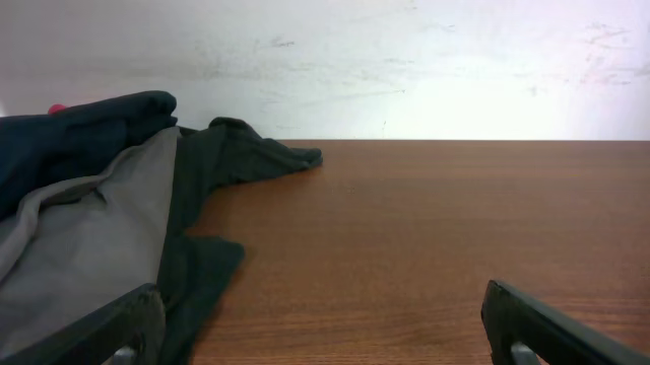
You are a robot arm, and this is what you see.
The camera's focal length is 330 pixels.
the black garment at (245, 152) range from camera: 458 millimetres
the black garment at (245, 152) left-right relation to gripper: Left
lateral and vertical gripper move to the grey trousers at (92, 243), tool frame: Left 173 millimetres; down 75 millimetres
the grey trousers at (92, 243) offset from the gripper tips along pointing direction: 127 millimetres
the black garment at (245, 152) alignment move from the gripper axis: Left 113 millimetres; down 91 millimetres
